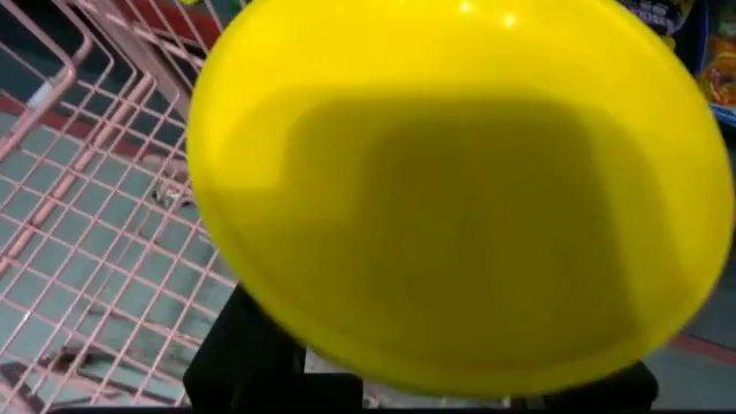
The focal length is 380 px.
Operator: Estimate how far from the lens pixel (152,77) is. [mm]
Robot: 341 millimetres from the camera.
